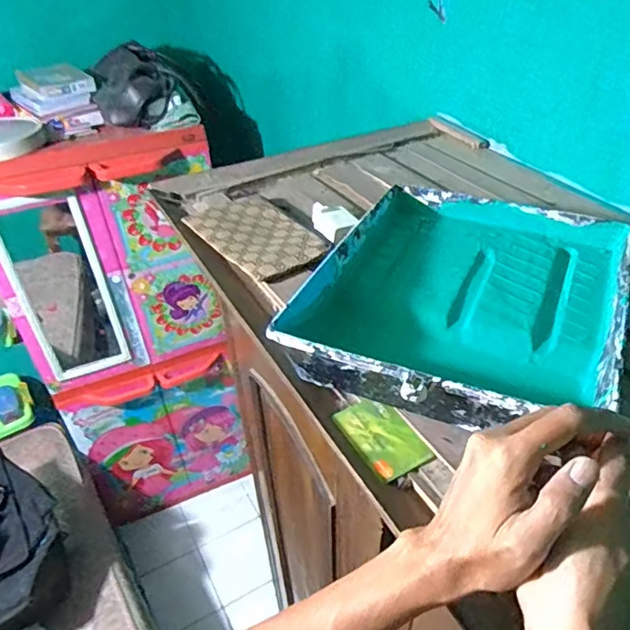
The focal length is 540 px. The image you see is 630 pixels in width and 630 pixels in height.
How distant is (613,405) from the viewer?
39.4 cm

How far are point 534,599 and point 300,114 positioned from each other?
1419mm

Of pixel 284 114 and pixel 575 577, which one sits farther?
pixel 284 114

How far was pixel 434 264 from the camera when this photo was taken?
62.0 centimetres

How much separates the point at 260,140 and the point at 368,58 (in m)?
0.693

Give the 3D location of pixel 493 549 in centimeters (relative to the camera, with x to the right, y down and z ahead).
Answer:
(9.4, 12.4, 27.9)

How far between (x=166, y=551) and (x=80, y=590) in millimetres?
783

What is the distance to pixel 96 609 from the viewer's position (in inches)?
62.97

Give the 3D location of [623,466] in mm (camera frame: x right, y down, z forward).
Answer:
(170, 84, 291)

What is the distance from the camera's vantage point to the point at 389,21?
1191mm

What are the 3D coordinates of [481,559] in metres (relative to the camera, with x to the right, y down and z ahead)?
(0.091, 0.133, 0.287)

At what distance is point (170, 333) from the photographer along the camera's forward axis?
2.004m

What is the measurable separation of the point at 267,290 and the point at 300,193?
280mm

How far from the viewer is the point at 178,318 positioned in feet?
6.583

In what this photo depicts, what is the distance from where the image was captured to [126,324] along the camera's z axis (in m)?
1.958

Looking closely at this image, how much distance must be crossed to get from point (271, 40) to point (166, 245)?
0.718m

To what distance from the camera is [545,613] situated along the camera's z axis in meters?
0.269

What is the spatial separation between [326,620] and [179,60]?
2014mm

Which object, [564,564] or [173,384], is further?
[173,384]

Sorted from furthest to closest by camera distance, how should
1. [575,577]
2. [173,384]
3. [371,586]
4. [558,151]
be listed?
[173,384], [558,151], [371,586], [575,577]

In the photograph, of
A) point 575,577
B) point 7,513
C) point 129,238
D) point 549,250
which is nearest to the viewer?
point 575,577

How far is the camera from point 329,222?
29.33 inches

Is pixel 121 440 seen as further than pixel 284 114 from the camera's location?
Yes
